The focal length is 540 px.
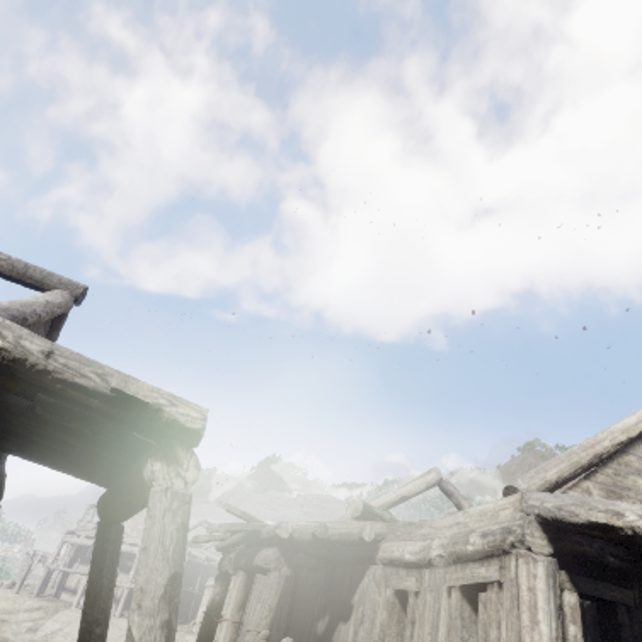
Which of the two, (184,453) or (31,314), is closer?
(184,453)

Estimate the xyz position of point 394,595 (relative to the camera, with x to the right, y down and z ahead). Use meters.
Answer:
(1.44, 5.29, 10.20)

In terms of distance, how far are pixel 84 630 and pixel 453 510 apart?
1039 inches

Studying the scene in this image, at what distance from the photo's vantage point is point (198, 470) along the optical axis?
5887mm

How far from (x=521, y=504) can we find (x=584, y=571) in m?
1.29

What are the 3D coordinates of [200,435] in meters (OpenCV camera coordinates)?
(-1.27, 1.24, 5.89)

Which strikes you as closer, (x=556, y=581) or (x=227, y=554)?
(x=556, y=581)

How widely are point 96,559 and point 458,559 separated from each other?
5.85 m

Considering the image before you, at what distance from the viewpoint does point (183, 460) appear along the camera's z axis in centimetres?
586

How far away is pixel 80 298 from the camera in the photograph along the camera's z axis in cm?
1063

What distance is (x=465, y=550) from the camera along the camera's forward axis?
8.37 metres

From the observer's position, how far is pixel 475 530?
8408mm

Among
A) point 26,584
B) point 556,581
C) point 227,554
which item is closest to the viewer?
point 556,581

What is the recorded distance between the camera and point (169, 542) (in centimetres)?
526

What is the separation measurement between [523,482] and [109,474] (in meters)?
6.36

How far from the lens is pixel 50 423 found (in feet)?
23.1

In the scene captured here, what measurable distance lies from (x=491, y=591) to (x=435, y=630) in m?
1.61

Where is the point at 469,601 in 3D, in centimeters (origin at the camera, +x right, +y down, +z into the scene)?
(233, 439, 819)

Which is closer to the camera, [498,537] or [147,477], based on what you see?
[147,477]

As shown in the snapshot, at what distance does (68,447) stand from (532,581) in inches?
257

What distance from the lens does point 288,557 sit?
1067 cm

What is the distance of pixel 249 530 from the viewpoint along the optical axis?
12126 millimetres

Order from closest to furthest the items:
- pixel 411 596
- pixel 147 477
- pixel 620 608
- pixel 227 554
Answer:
pixel 147 477 → pixel 620 608 → pixel 411 596 → pixel 227 554
